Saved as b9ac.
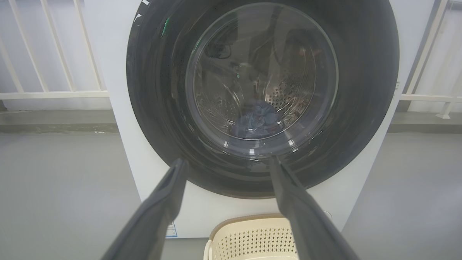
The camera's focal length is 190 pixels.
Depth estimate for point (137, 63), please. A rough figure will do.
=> 12 inches.
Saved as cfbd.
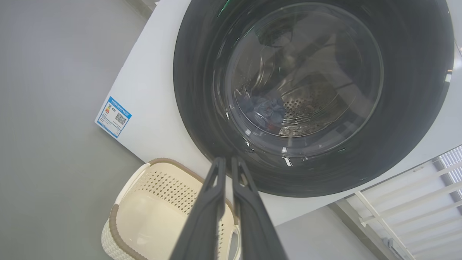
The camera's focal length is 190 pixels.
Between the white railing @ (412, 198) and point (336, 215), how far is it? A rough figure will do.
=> 24 inches.
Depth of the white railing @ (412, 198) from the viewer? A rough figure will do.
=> 56 inches.
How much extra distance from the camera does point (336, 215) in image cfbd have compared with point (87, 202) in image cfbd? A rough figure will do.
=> 44 inches.
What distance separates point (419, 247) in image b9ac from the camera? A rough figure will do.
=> 21 inches.
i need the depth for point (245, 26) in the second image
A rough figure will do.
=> 14 inches.
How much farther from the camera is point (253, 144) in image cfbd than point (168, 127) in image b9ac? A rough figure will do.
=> 3 inches.
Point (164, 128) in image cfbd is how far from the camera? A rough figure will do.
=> 19 inches.
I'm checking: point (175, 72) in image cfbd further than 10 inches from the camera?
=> Yes.
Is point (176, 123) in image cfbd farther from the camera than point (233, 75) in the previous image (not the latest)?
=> Yes.
